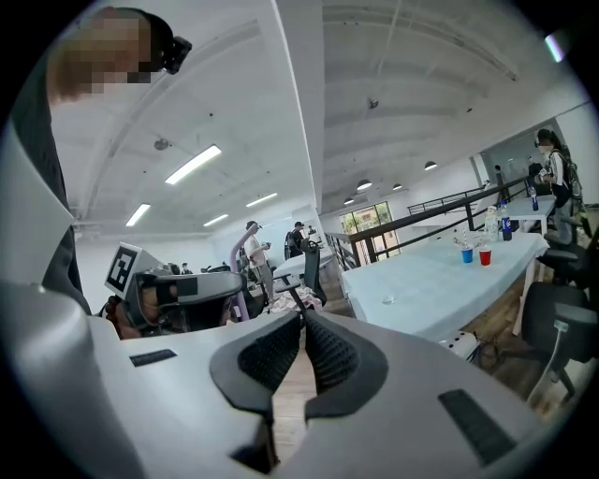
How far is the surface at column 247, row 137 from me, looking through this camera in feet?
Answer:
8.9 feet
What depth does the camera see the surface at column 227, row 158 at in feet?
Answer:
10.3 feet
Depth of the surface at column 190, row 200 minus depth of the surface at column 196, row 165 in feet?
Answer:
7.7 feet
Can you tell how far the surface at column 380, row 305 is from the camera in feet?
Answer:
1.8 feet
